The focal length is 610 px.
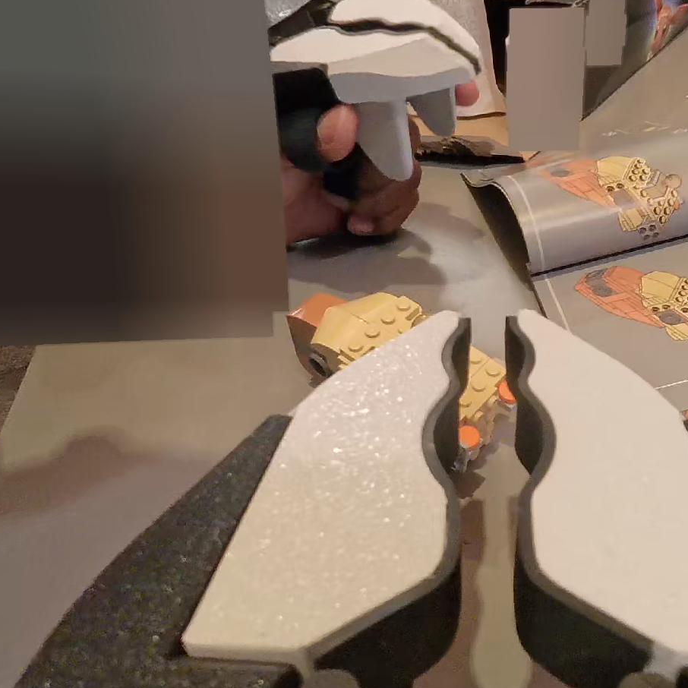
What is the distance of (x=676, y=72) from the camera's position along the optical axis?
0.426 m

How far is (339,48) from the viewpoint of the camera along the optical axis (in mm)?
250

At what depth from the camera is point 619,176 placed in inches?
10.35

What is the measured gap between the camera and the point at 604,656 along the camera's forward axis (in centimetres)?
6.1

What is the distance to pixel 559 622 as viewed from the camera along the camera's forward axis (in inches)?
2.56

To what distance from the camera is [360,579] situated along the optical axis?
0.071 metres

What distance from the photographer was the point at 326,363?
0.249 meters

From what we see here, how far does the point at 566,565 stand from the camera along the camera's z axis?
0.067 metres

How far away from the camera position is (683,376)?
0.681 ft
